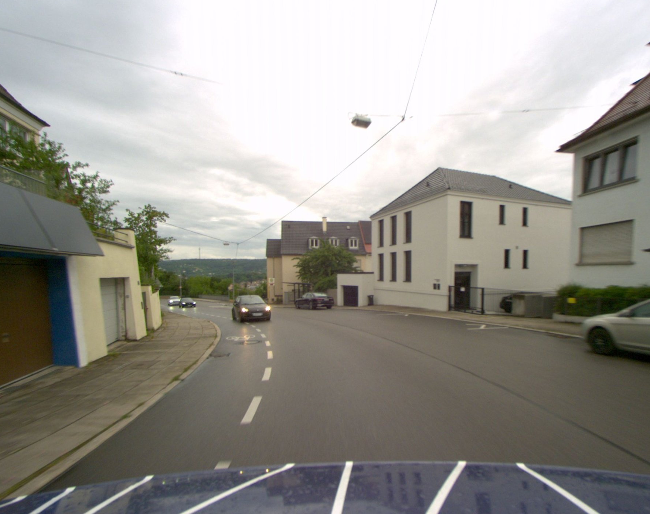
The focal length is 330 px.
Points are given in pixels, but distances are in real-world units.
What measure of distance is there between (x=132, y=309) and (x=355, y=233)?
40.1 metres

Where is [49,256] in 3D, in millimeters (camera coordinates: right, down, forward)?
(-4637, 22, 6126)

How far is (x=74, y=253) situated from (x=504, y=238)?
22.7 meters

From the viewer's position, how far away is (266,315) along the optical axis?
18233mm

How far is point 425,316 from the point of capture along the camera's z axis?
18368mm

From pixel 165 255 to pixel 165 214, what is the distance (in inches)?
87.9

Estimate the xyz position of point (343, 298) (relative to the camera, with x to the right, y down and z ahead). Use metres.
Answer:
(2.01, 4.12, 32.58)

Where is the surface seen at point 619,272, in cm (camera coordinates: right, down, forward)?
(1137, 57, 1193)

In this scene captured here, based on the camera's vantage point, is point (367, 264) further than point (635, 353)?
Yes

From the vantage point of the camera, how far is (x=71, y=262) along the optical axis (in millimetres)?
7068

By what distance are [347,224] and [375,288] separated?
947 inches

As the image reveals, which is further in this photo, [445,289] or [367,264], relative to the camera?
[367,264]

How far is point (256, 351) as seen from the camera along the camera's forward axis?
9571 mm

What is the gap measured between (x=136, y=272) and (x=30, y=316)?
17.6 feet

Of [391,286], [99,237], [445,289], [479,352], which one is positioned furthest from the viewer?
[391,286]

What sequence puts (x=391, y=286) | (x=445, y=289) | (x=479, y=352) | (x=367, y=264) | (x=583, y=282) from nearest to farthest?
(x=479, y=352) → (x=583, y=282) → (x=445, y=289) → (x=391, y=286) → (x=367, y=264)

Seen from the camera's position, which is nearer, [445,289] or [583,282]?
[583,282]

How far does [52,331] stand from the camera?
725 cm

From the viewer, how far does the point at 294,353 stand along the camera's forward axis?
353 inches

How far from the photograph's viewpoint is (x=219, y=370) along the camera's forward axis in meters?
7.52

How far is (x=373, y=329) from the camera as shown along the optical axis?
13.1 meters

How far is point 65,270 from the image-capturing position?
7497mm

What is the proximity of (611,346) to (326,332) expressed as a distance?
8819mm
